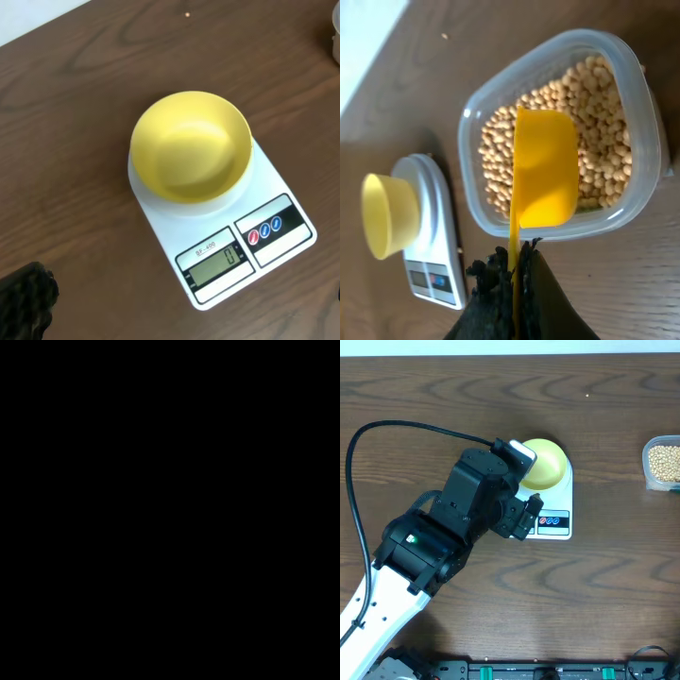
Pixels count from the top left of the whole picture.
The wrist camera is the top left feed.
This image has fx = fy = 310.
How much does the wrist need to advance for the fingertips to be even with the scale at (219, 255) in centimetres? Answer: 18.1 centimetres
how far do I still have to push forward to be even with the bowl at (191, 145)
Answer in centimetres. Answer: 24.6 centimetres
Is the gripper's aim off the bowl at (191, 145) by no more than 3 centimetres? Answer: no
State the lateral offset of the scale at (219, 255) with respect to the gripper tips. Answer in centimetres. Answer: 2.3 centimetres right
